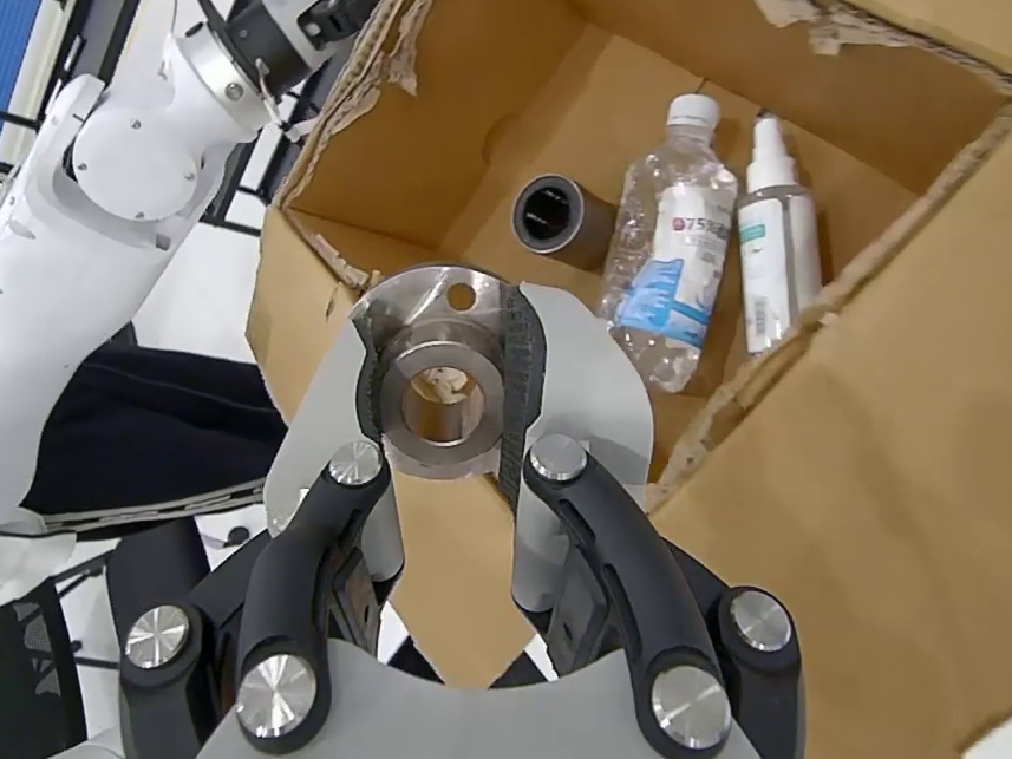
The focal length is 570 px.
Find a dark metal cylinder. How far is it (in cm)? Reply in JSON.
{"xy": [554, 216], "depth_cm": 37.3}
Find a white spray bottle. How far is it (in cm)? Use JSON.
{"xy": [779, 234], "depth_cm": 30.1}
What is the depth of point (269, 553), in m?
0.076
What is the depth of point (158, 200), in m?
0.387
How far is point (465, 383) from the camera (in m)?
0.128
